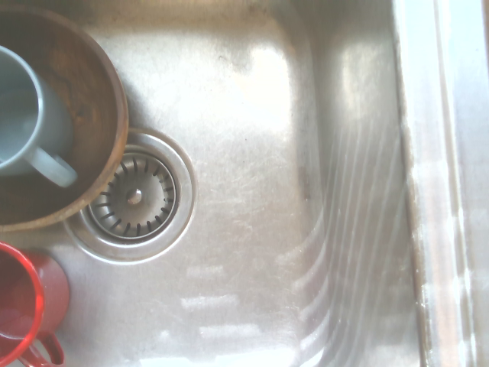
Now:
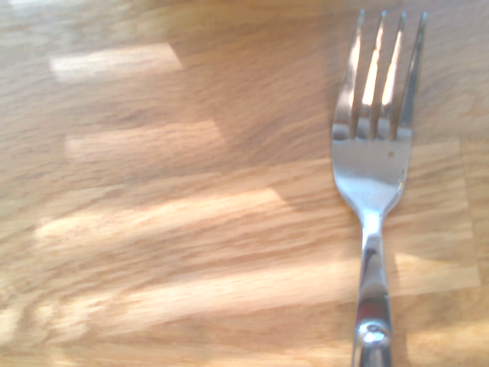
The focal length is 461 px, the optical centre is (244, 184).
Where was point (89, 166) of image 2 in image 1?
out of view
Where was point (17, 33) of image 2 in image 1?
out of view
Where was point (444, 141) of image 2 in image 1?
out of view
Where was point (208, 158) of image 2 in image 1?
out of view
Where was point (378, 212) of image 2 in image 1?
out of view
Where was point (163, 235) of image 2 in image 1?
out of view
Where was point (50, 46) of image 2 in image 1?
out of view
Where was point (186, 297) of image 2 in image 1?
out of view
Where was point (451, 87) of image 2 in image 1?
out of view
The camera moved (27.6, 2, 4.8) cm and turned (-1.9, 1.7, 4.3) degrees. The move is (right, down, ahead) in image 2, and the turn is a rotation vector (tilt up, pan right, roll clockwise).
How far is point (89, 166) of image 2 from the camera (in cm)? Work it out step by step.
Match in image 1: out of view, so can't triangulate
Depth: about 16.1 cm
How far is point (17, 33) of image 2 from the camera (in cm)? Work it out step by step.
Match in image 1: out of view, so can't triangulate
Depth: about 16.4 cm
